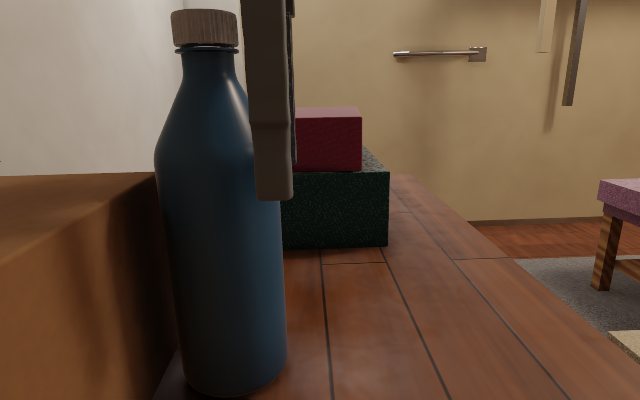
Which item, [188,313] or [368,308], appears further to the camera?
[368,308]

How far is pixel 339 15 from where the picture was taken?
7.251ft

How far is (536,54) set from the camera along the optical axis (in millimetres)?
2306

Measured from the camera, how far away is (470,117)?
7.855ft

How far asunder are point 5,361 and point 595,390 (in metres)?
0.298

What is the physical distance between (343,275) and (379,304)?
62mm

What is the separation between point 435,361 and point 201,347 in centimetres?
15.4

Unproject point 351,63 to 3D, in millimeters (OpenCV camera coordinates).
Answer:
(183, -794, 2283)

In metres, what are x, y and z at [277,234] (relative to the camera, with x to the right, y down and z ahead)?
(-0.025, 0.021, 0.234)

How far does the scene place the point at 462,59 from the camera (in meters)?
2.299

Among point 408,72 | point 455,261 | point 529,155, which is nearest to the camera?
point 455,261

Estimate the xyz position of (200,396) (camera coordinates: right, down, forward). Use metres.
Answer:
(-0.074, 0.121, 0.242)

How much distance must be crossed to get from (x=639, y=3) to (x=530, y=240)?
1485mm

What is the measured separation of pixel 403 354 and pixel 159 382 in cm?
16.3

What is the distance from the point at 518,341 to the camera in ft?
0.936

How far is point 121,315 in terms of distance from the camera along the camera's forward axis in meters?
0.204

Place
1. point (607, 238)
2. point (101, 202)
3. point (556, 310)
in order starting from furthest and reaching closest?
point (607, 238)
point (556, 310)
point (101, 202)

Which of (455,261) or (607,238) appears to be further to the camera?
(607,238)

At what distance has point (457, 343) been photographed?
285mm

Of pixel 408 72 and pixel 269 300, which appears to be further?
pixel 408 72

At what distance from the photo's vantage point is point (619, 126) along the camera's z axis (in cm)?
244.2

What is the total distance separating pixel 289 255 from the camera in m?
0.441

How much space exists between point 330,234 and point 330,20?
205.6cm
